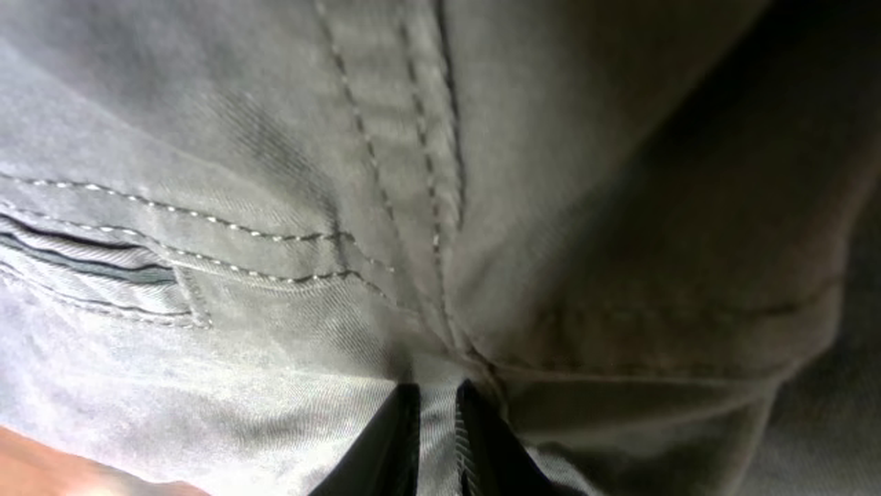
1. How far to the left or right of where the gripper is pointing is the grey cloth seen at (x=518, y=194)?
1.3cm right.
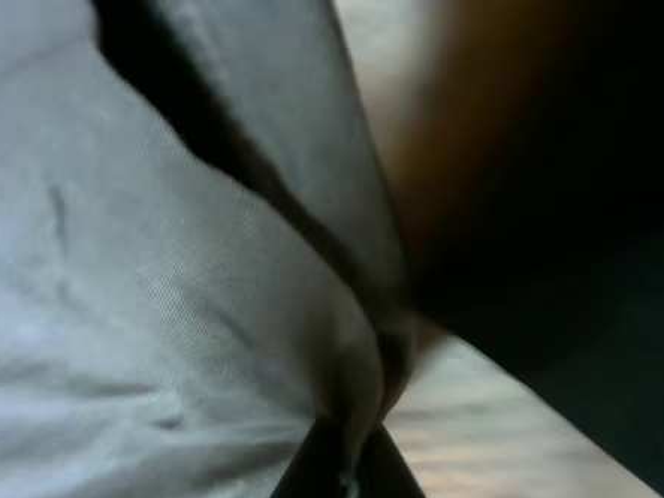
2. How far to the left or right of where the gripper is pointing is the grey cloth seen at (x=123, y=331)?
4.5cm left.
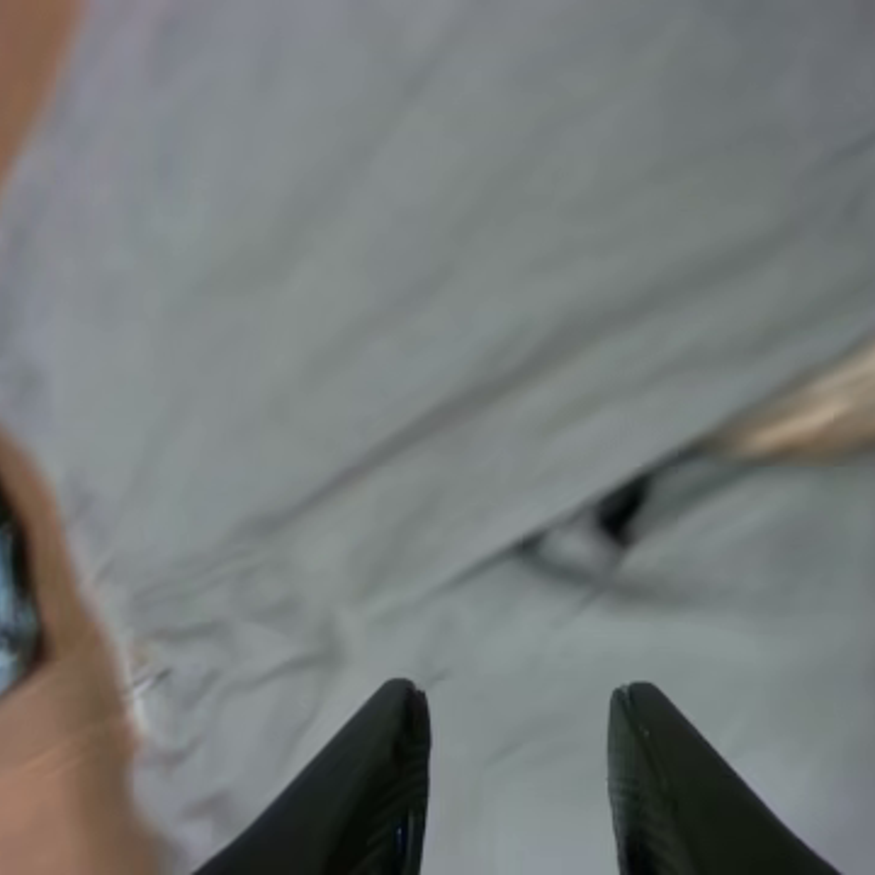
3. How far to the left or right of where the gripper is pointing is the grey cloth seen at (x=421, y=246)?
3.0cm left.
